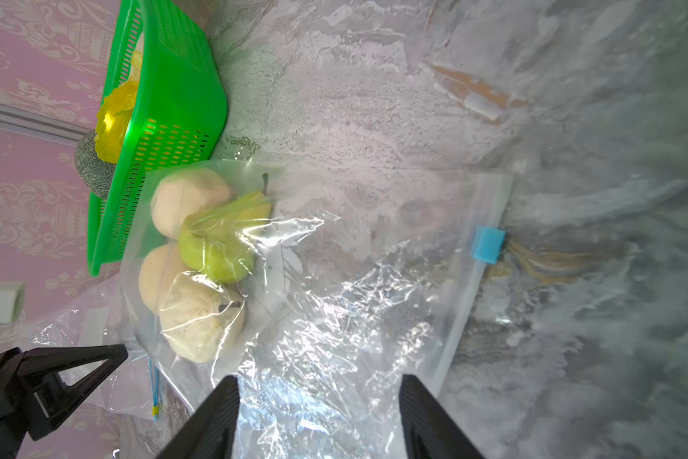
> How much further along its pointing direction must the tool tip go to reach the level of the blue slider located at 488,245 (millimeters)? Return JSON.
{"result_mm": 48}
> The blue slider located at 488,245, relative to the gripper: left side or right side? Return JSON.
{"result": "right"}
